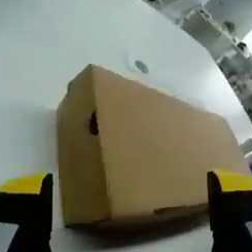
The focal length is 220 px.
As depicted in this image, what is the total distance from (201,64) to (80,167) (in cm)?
85.5

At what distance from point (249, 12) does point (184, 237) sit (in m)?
6.28

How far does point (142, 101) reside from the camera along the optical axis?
240mm

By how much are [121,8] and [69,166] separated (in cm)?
63.8

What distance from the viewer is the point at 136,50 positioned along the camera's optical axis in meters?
0.54

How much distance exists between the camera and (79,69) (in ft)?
1.17

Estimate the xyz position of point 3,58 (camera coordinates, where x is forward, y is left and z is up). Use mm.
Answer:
(258, 172, 86)

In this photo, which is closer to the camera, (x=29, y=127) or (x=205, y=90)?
(x=29, y=127)

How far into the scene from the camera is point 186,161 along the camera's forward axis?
0.773 feet

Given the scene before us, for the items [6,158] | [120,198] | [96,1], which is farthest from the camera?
[96,1]

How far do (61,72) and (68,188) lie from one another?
0.628 ft

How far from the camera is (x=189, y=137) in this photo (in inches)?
10.43

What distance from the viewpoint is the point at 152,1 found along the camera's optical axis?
98.05 inches

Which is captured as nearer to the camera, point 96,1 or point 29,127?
point 29,127

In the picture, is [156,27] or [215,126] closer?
[215,126]

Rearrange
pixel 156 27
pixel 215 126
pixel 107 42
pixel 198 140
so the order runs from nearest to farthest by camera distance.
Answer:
pixel 198 140 < pixel 215 126 < pixel 107 42 < pixel 156 27

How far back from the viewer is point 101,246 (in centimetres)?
21.3

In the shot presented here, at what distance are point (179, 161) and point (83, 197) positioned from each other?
0.10 m

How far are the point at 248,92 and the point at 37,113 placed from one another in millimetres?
3980

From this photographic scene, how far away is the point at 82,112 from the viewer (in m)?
0.21

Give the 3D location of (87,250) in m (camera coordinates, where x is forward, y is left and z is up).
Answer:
(0.201, 0.041, -0.135)

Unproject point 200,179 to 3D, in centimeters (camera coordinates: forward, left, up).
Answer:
(23.3, -8.2, -6.4)

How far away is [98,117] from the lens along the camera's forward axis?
0.613 ft
